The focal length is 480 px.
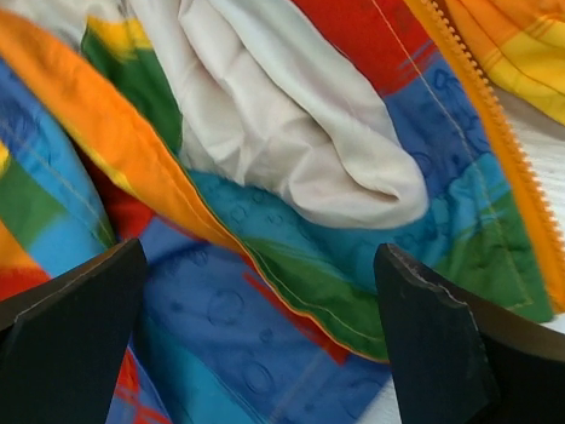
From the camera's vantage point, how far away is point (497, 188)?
167mm

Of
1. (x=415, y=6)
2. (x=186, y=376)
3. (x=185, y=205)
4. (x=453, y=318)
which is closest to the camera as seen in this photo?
(x=453, y=318)

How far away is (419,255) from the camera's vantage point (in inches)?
7.29

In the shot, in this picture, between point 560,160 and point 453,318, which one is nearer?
point 453,318

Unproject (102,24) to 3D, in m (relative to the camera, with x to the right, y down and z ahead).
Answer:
(-0.090, -0.093, 0.232)

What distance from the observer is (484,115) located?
0.165 metres

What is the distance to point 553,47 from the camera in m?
0.153

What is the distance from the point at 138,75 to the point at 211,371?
0.145m

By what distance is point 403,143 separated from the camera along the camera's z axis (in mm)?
181

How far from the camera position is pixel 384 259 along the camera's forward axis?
0.145 m

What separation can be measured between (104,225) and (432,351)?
0.167 m

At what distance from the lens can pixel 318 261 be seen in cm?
20.1

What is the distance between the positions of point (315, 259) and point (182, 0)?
12.8cm

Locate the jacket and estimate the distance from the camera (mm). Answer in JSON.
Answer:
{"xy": [254, 86], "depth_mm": 189}

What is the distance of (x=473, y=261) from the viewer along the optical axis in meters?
0.176

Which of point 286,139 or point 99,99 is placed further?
point 99,99

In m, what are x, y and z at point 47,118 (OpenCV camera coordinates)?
(-0.111, -0.044, 0.221)

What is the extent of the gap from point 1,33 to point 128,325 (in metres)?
0.169
